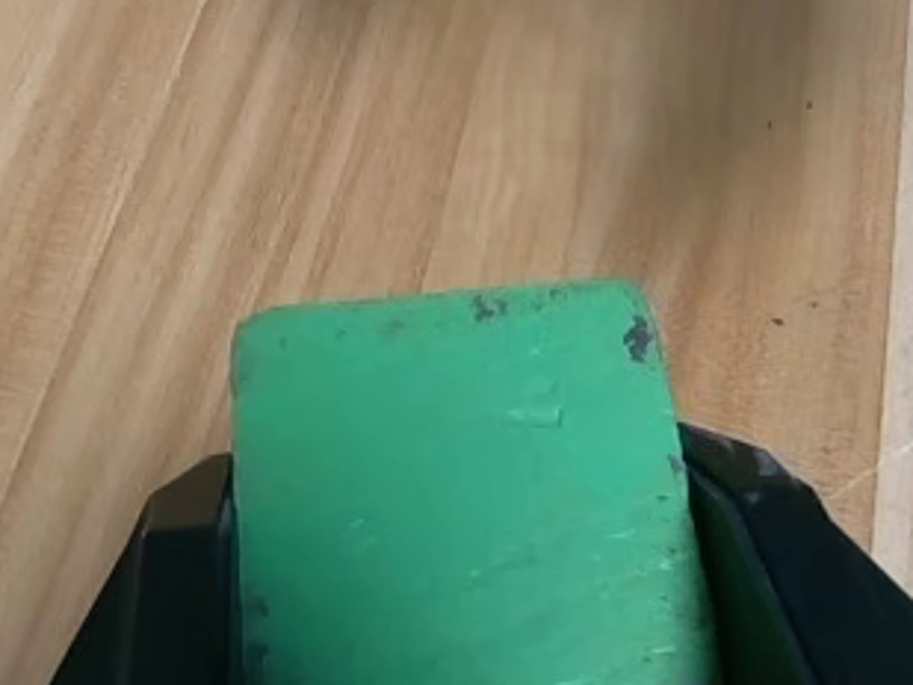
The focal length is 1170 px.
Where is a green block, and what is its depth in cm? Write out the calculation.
Pixel: (474, 591)
Edges: (240, 546), (691, 518)
Apparent span = √((691 − 240)² + (546 − 518)²) = 452 px
Actual span ≈ 4.0 cm
Distance = focal length × actual span ÷ apparent span = 1170 × 4.0 ÷ 452 = 10.4 cm
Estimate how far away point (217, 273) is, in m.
0.21
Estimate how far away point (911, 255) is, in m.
0.21
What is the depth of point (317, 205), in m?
0.22
